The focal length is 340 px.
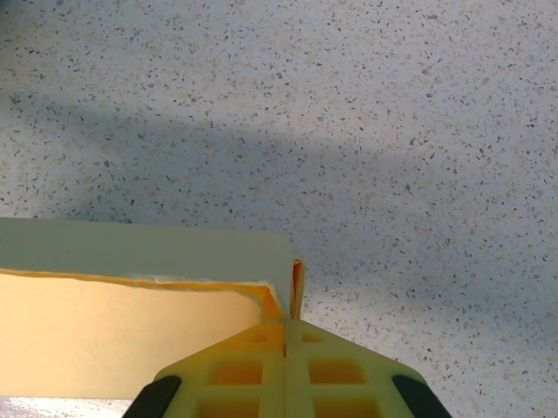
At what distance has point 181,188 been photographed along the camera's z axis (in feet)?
0.69

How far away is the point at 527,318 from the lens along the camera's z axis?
8.28 inches

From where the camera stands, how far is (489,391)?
201 mm

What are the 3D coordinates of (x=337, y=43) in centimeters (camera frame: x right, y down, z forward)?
(4.0, -11.7, 23.3)

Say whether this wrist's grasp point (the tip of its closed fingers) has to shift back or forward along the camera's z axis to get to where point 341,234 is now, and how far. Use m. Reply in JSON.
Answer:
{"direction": "forward", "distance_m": 0.119}

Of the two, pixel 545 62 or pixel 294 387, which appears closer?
pixel 294 387

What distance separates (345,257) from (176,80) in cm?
15.7

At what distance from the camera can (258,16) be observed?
0.764 feet

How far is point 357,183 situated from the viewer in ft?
0.71

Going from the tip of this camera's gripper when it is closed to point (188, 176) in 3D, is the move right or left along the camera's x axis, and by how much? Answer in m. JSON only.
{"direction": "left", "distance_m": 0.058}

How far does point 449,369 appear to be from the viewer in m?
0.20

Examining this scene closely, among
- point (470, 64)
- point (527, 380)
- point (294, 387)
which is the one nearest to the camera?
point (294, 387)

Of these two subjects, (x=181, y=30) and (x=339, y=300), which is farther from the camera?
(x=181, y=30)

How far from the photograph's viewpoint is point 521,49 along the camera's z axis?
0.24 m

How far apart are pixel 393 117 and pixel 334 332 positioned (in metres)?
0.14

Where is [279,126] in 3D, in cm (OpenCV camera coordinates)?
(-0.1, -5.5, 22.1)

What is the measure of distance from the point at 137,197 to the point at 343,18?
18.5 centimetres

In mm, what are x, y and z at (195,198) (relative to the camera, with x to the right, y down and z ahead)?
(-52, -9, 209)

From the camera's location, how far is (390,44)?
236mm

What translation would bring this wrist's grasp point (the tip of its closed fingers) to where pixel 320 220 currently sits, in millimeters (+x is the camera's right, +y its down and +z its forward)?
(23, -29, 119)

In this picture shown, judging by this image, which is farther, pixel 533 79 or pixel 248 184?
pixel 533 79

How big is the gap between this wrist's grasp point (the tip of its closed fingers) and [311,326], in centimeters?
1.1

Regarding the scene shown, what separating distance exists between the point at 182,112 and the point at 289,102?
0.07 metres

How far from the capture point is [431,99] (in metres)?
0.23

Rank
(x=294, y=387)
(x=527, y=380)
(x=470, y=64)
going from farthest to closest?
(x=470, y=64)
(x=527, y=380)
(x=294, y=387)

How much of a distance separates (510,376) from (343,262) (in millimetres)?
121

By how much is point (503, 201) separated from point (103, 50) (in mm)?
281
